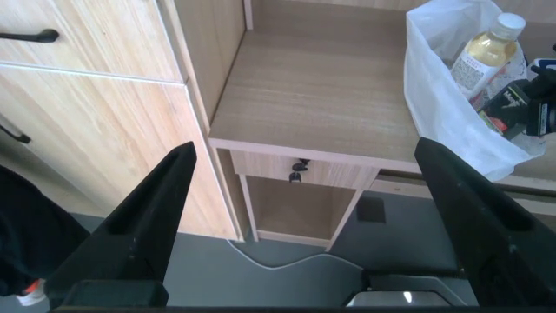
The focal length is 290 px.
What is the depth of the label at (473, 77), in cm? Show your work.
Physical size ~ 5.7 cm
Edges: (454, 64), (485, 85)
Size in pixels = sqrt((485 - 454)**2 + (85 - 64)**2) = 37 px
Distance from the camera = focal length * physical size / size in pixels = 290 * 5.7 / 37 = 44.7 cm
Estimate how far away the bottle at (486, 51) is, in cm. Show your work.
Physical size ~ 5.8 cm
Edges: (472, 39), (502, 65)
Size in pixels = sqrt((502 - 472)**2 + (65 - 39)**2) = 40 px
Distance from the camera = focal length * physical size / size in pixels = 290 * 5.8 / 40 = 42.0 cm
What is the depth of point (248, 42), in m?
0.640
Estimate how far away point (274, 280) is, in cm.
103.7
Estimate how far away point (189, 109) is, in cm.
45.6
